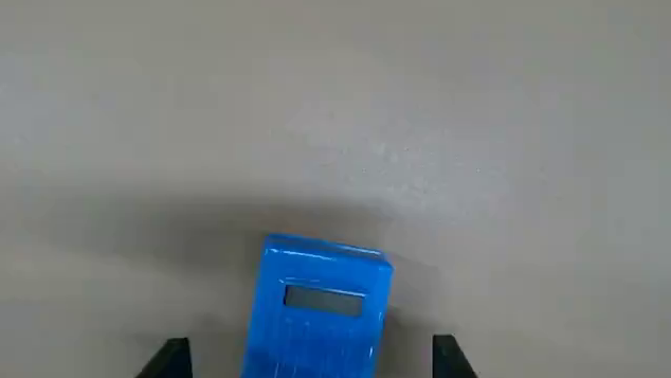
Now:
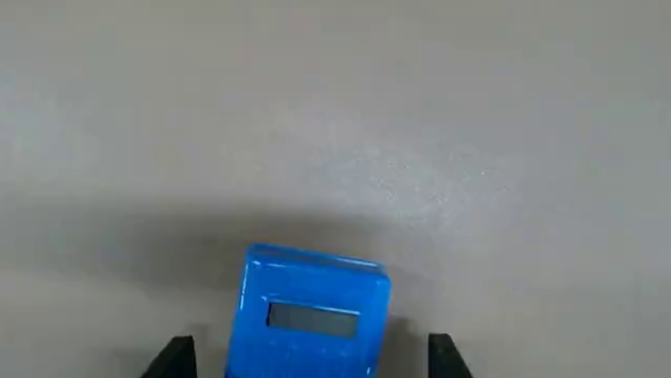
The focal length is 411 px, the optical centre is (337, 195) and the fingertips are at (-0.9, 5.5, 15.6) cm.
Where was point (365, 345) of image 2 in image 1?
[369, 325]
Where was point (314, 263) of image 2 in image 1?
[325, 251]
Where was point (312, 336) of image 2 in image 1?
[323, 315]
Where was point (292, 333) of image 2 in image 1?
[306, 312]
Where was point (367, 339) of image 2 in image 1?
[371, 319]
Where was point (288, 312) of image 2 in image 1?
[303, 294]
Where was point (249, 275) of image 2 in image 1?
[266, 261]
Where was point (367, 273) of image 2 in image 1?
[372, 260]
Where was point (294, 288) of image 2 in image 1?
[307, 273]
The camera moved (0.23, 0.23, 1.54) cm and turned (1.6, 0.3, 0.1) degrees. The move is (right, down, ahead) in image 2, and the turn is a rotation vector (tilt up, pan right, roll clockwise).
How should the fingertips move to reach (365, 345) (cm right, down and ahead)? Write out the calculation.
Match in image 1: (369, 325)
Lens distortion: small
Without the rotation = (369, 325) rotated by (-1.6, -0.3, -0.1) degrees = (367, 338)
Shift in y = 338 - 345 = -7 px, too small to triangulate
Depth by eye: about 14.0 cm
Right of the camera = (x - centre x) * depth / focal length = (365 - 337) * 14.0 / 411 = 1.0 cm
Down from the camera = (y - centre y) * depth / focal length = (345 - 195) * 14.0 / 411 = 5.1 cm
From the fingertips = (right, down, depth) - fingertips = (1.0, 5.1, 14.0) - (-0.9, 5.5, 15.6) = (1.9, -0.4, -1.6) cm
Between the fingers? yes
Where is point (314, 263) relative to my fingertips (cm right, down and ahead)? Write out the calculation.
Match in image 1: (325, 251)
Lens distortion: small
Without the rotation = (325, 251) rotated by (-1.6, -0.3, -0.1) degrees = (323, 263)
Shift in x = 323 - 314 = 9 px, too small to triangulate
Depth by eye: about 14.5 cm
Right of the camera = (x - centre x) * depth / focal length = (314 - 337) * 14.5 / 411 = -0.8 cm
Down from the camera = (y - centre y) * depth / focal length = (263 - 195) * 14.5 / 411 = 2.4 cm
From the fingertips = (right, down, depth) - fingertips = (-0.8, 2.4, 14.5) - (-0.9, 5.5, 15.6) = (0.1, -3.1, -1.1) cm
Between the fingers? no
